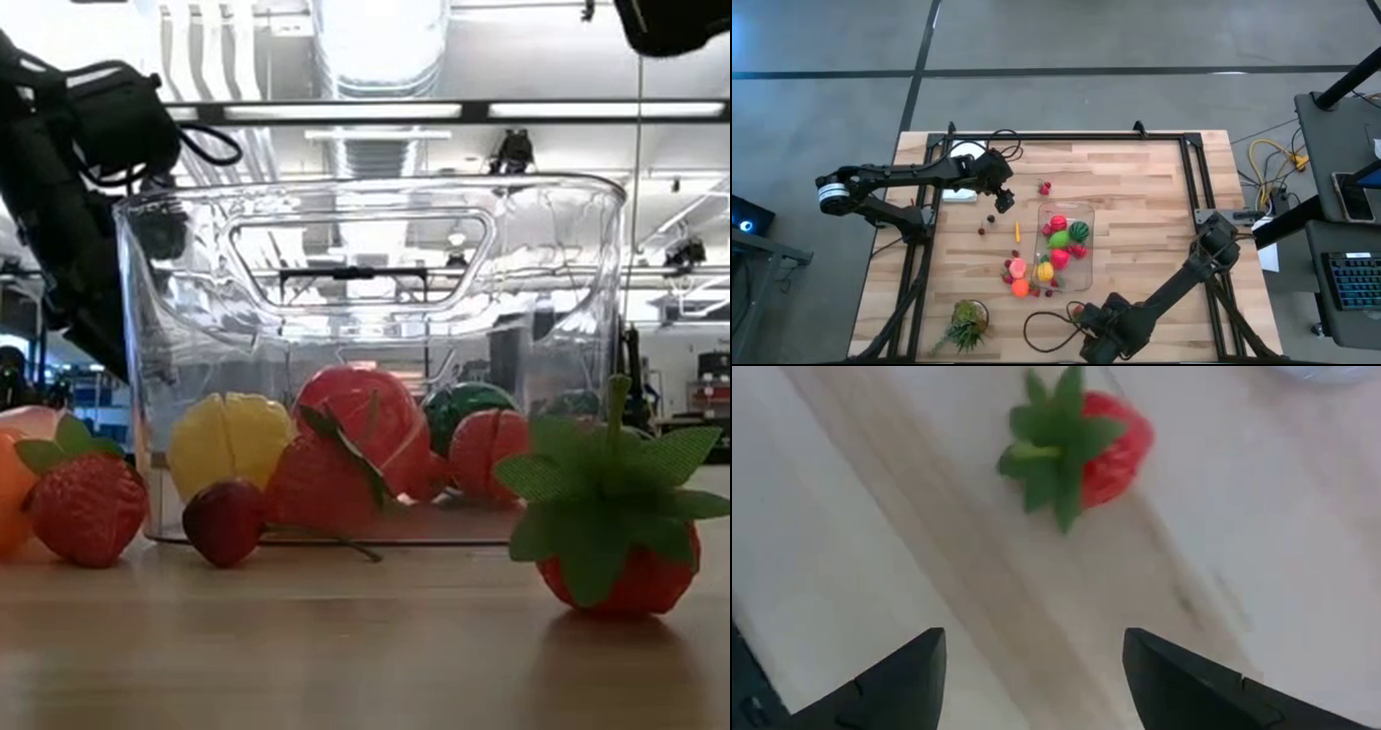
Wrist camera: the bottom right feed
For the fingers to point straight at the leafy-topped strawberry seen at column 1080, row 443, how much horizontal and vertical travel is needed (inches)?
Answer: right by 0.4 / up by 2.0
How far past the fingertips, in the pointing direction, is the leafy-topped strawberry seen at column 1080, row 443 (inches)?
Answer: 1.0
